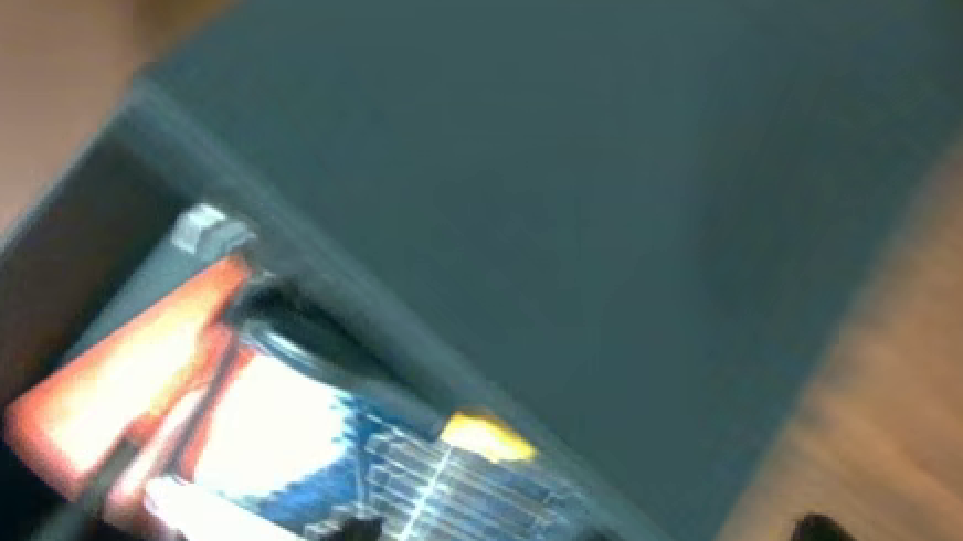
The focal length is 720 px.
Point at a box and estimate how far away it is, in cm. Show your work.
Location: (568, 138)
Edges: (170, 58), (762, 451)
Span in pixels = √((762 - 170)² + (451 - 58)²) = 711 px
Physical span ≈ 18.8 cm
Depth = focal length · physical span / span in pixels = 720 · 18.8 / 711 = 19.0 cm
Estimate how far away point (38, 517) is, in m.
0.270
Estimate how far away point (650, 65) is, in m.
0.219
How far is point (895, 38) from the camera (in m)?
0.249
